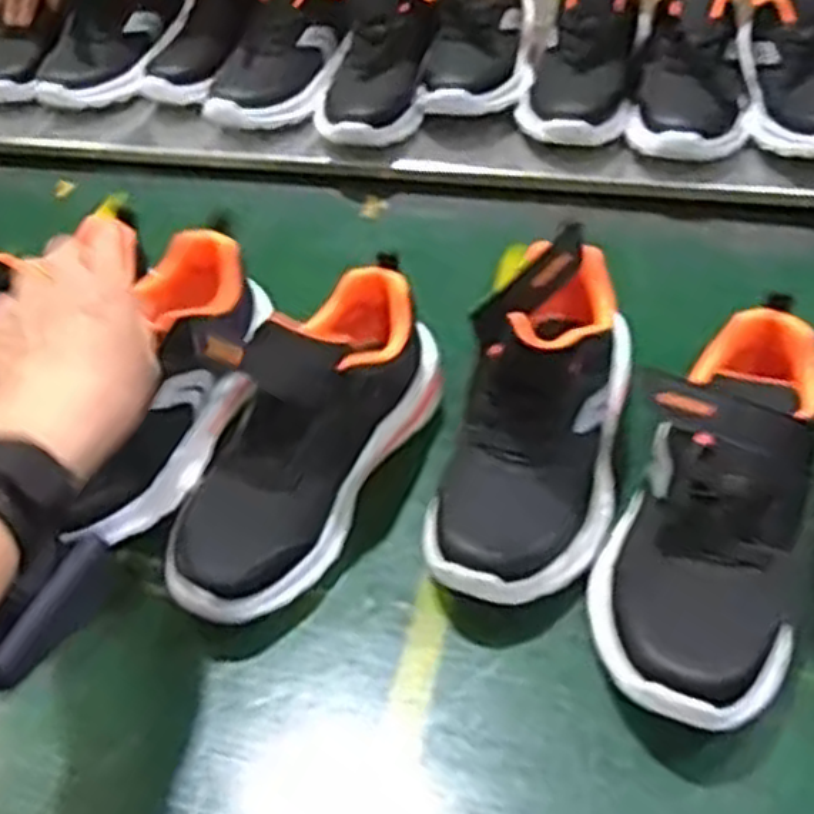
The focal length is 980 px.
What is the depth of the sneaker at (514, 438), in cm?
53.7
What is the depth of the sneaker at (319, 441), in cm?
55.8
